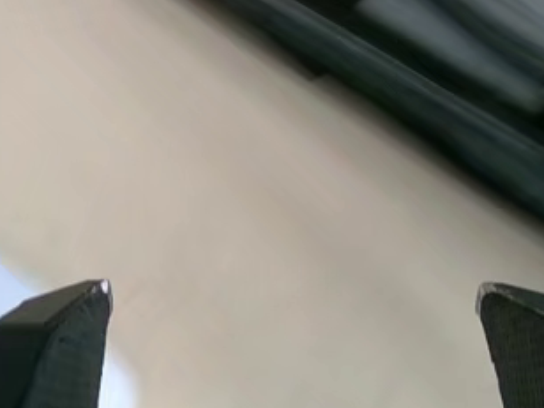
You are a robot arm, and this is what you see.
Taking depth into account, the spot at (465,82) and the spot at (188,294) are 18.0 centimetres apart.
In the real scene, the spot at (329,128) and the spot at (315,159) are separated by 2.6 centimetres, point to point.
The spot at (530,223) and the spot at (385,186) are 7.7 centimetres apart.
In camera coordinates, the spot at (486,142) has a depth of 34.6 centimetres.
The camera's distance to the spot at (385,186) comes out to 32.9 centimetres.
